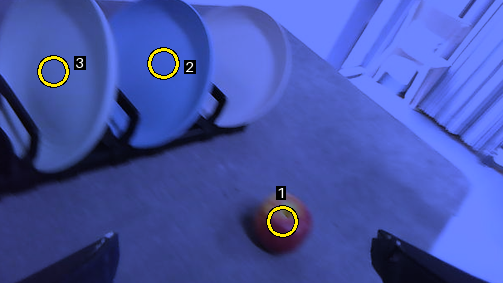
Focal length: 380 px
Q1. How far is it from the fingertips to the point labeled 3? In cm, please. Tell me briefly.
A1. Estimated at 40.8 centimeters.

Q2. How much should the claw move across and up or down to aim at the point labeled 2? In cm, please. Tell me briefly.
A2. Adjust 11.6 centimeters to the left and 2.5 centimeters up.

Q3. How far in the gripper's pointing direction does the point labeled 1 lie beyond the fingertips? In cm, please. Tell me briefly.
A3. Estimated 29.2 centimeters.

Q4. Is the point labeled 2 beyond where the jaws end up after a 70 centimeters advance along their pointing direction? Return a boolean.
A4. False

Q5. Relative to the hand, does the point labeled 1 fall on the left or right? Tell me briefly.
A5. I'd say right.

